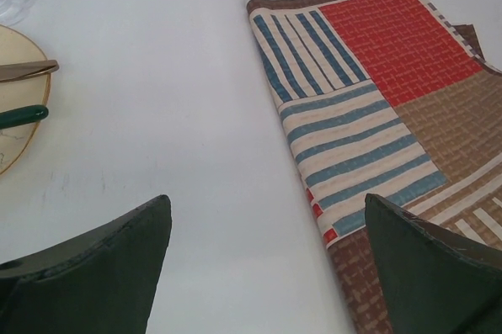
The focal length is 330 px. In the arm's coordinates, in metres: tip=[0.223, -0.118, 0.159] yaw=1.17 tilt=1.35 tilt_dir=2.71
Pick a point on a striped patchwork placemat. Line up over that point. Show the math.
Striped patchwork placemat: at (396, 111)
Spot straight below the gripper: (244, 262)
Gap right in the picture ≈ 0.169 m
Gap up in the picture ≈ 0.173 m
Picture right, in the arm's axes = (cos(yaw), sin(yaw)) = (cos(1.17), sin(1.17)) = (0.390, 0.921)
Picture up, in the arm's axes = (-sin(yaw), cos(yaw)) = (-0.921, 0.390)
Move = gap right × picture right + gap up × picture up = 0.169 × (0.390, 0.921) + 0.173 × (-0.921, 0.390) = (-0.093, 0.223) m
New position = tip + move = (0.223, -0.118) + (-0.093, 0.223) = (0.130, 0.105) m
Length of the move = √((-0.093)² + 0.223²) = 0.242 m
Lined up before the move (within 0.02 m)? 0.242 ≥ 0.02, so no
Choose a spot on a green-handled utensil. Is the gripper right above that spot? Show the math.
Green-handled utensil: at (27, 115)
Spot straight below the gripper: (244, 262)
Gap right in the picture ≈ -0.191 m
Gap up in the picture ≈ 0.110 m
Picture right, in the arm's axes = (cos(yaw), sin(yaw)) = (cos(1.17), sin(1.17)) = (0.390, 0.921)
Picture up, in the arm's axes = (-sin(yaw), cos(yaw)) = (-0.921, 0.390)
Move = gap right × picture right + gap up × picture up = -0.191 × (0.390, 0.921) + 0.110 × (-0.921, 0.390) = (-0.176, -0.133) m
New position = tip + move = (0.223, -0.118) + (-0.176, -0.133) = (0.047, -0.251) m
Length of the move = √((-0.176)² + (-0.133)²) = 0.221 m
Lined up (within 0.02 m)? 0.221 ≥ 0.02, so no
